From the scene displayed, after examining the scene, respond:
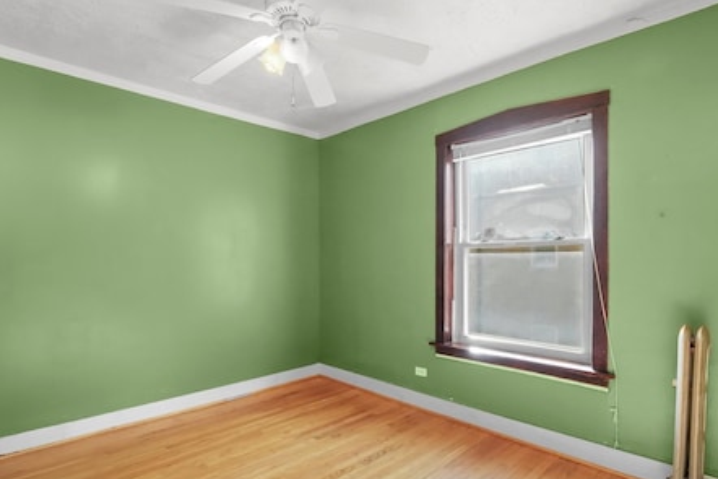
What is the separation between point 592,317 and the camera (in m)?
2.66

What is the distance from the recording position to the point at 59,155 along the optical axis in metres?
2.81

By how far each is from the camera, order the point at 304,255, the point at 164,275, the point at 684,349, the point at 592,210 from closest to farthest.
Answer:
the point at 684,349, the point at 592,210, the point at 164,275, the point at 304,255

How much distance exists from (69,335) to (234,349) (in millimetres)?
1372

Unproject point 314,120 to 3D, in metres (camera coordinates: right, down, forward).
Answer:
(-0.48, -1.21, 4.17)

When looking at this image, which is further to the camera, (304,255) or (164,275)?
(304,255)

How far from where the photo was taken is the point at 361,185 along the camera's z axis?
4101 millimetres

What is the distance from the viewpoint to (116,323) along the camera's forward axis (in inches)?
119

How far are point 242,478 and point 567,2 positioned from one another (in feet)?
10.8

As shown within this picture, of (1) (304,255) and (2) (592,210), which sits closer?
(2) (592,210)

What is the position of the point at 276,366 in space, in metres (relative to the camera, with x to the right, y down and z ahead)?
(-0.86, 1.32, 4.07)

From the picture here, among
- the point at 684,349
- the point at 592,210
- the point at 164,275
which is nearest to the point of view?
the point at 684,349

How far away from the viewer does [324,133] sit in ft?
14.8

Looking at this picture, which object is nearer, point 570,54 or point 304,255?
point 570,54

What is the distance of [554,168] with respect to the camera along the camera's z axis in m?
2.93

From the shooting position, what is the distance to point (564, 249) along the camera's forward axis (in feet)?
9.35

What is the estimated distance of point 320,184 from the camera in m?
4.53

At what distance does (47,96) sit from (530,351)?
393 cm

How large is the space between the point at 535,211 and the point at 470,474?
183 cm

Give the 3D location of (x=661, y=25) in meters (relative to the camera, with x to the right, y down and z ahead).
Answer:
(1.72, -1.21, 2.44)

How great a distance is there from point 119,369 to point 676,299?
12.4ft

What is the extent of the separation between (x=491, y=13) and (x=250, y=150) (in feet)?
8.03

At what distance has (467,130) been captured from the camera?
3.28 m
